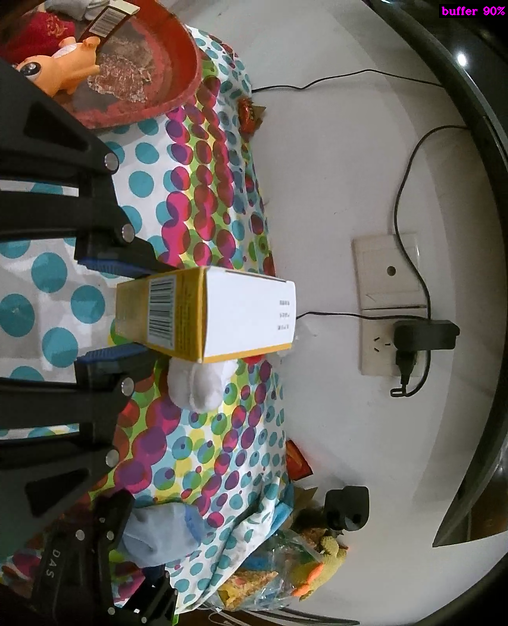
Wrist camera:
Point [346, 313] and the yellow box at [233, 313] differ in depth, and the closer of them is the yellow box at [233, 313].
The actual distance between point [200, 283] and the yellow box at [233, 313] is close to 1.5 centimeters.
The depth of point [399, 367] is 23.7 centimeters.
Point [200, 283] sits 6.8 centimeters from the camera.
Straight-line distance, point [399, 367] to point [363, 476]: 20.5 centimeters.
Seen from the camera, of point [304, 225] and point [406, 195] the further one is point [304, 225].
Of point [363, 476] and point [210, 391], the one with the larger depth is point [363, 476].
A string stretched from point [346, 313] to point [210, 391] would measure 19.8 centimeters.
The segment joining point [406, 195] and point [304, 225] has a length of 14.0 centimeters.
